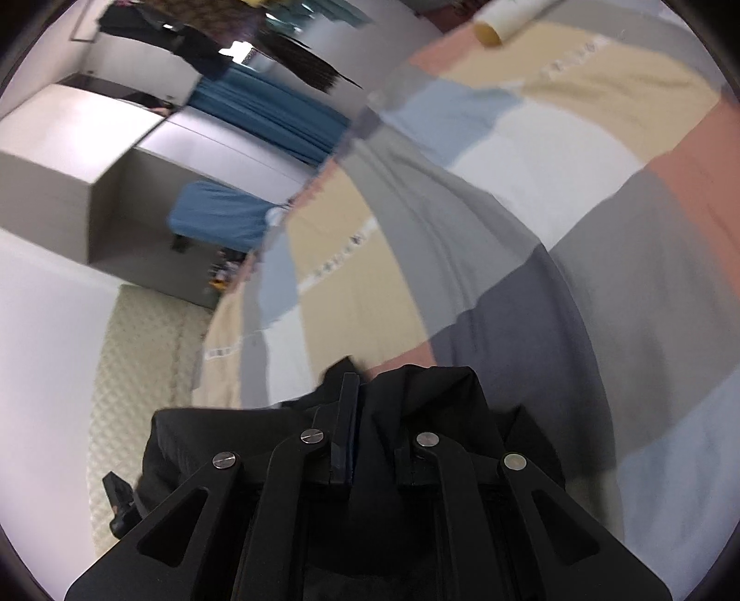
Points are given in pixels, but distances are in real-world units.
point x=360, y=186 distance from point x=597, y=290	0.43 m
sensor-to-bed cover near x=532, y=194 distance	0.23 m
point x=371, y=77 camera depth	1.49 m
